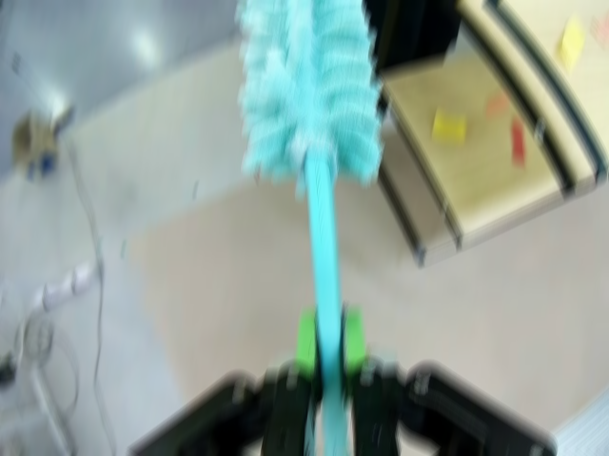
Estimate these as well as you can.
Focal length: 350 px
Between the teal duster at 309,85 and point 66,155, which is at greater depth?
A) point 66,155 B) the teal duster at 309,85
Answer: A)
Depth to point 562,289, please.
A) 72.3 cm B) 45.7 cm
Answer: B)
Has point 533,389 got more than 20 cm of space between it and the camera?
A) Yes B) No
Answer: A)
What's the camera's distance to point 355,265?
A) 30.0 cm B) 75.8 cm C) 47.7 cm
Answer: C)
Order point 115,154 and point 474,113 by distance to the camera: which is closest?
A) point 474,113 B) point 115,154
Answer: A)
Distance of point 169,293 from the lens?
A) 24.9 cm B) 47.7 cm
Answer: B)
